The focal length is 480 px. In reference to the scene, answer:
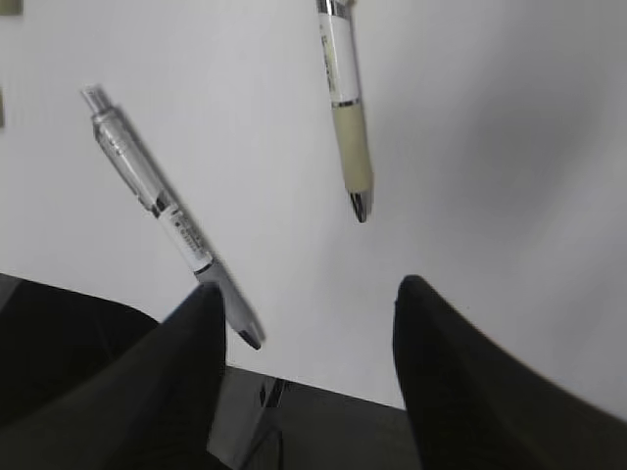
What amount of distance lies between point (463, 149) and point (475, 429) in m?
0.15

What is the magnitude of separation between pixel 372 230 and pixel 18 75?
0.559 feet

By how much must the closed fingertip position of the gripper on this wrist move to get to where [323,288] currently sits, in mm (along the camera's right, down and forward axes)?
(5, 10, 118)

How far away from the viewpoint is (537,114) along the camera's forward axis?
195 mm

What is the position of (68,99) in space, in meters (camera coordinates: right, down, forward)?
(-0.109, -0.052, 0.213)

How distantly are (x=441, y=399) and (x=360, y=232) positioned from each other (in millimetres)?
139

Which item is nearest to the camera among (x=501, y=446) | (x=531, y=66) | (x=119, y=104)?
(x=501, y=446)

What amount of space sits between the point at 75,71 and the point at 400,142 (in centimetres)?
14.2

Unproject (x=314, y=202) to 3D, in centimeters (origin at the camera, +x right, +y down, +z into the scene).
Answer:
(0.0, -0.7, 22.0)

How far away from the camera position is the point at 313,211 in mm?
222

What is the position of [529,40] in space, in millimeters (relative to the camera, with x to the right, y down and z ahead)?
(82, -67, 185)

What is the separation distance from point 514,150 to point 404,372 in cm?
12.6

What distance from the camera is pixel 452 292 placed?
0.23m

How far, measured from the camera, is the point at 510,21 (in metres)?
0.18

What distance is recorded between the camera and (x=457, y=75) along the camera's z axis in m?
0.19

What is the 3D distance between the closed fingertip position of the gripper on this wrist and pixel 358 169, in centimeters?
9.7

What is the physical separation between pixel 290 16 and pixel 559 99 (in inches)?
4.39

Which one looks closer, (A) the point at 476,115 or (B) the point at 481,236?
(A) the point at 476,115

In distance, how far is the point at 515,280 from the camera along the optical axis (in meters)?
0.23

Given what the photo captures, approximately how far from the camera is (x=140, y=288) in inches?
9.86

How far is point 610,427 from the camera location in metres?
0.06

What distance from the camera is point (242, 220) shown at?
22.8cm

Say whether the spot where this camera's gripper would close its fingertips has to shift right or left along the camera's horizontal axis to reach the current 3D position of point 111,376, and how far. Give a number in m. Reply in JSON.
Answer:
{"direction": "left", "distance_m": 0.032}

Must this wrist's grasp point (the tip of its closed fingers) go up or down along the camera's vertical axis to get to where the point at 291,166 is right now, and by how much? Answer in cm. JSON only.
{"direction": "up", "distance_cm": 4.8}

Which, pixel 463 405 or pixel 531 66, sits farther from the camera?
pixel 531 66

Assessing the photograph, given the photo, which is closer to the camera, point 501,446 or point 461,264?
point 501,446

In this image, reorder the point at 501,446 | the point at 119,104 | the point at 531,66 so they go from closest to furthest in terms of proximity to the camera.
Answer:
the point at 501,446 → the point at 531,66 → the point at 119,104
